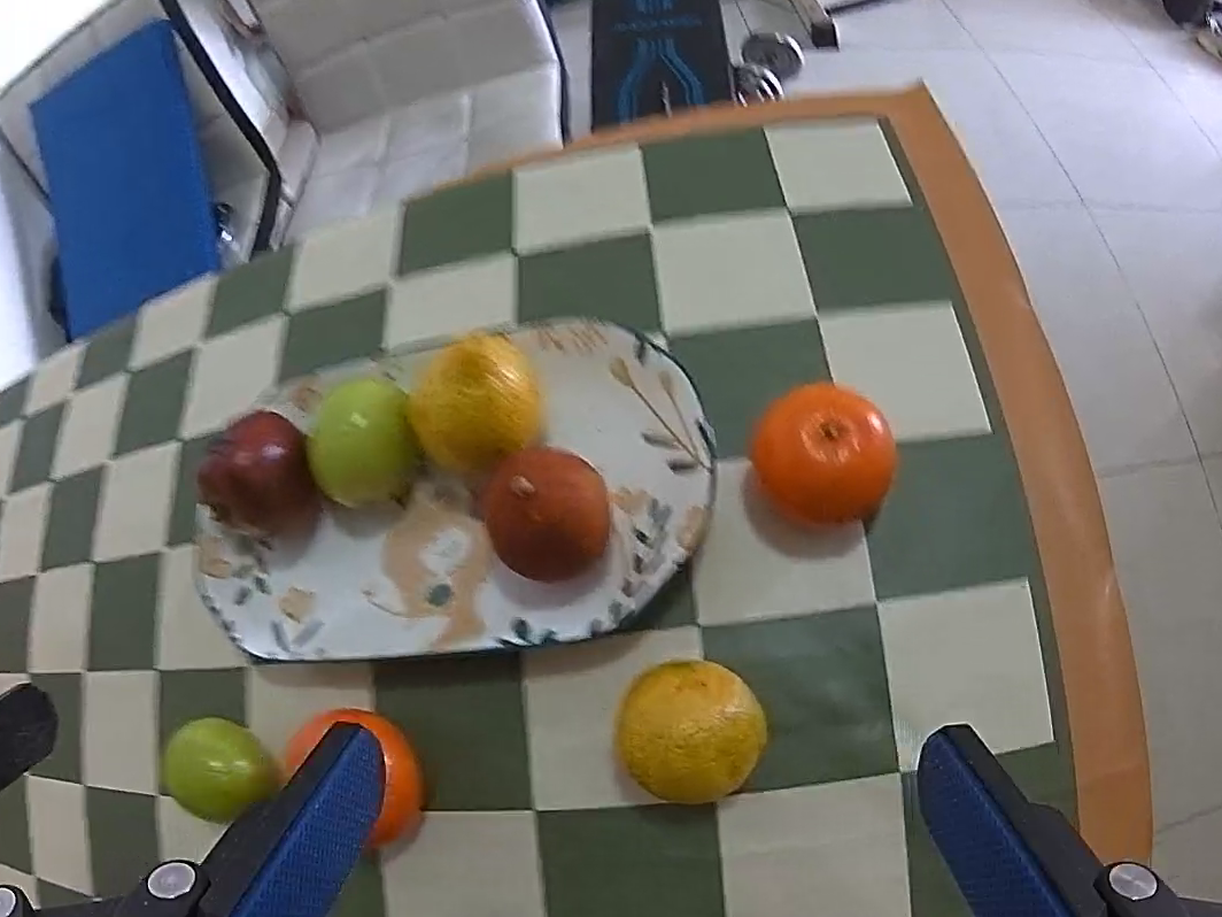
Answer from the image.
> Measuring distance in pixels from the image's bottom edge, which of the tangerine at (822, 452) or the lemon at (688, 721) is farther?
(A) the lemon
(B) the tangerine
B
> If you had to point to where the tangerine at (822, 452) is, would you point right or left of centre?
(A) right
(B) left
A
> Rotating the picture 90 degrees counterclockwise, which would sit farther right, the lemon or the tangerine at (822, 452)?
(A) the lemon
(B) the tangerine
A
